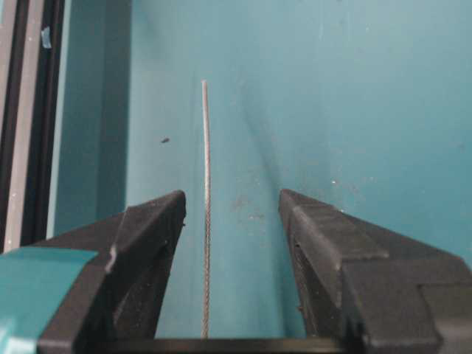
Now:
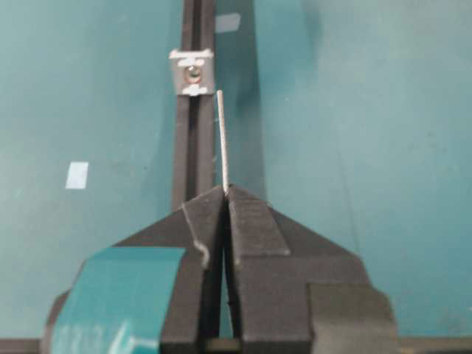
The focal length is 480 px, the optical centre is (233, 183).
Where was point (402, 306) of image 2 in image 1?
[257, 184]
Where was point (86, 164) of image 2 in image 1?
out of view
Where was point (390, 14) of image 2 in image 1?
out of view
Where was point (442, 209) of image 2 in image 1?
[322, 74]
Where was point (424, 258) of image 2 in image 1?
[290, 131]
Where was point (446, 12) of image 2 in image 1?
out of view
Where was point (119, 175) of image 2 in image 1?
out of view
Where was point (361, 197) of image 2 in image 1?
[232, 64]
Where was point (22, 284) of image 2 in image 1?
out of view
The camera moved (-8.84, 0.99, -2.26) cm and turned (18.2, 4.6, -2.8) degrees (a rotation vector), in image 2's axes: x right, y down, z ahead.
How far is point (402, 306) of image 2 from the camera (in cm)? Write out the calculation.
In image 1: (257, 184)
Lens distortion: small
With the camera's turn undone = (257, 184) rotated by (-18.2, -4.6, 2.8) degrees = (214, 342)
Parallax in x = 214 - 402 = -188 px
Pixels from centre = 214 - 233 = -19 px
Depth = (focal length * move right - pixels from centre * move ahead) / parallax = (480 * (-8.84) - (-19) * (-2.26)) / (-188) = (-4243.2 - 42.94) / (-188) = -4286.14 / (-188) = 22.8 cm
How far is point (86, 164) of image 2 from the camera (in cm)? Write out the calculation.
In image 1: out of view, so can't triangulate
Depth by eye ≈ 26.9 cm
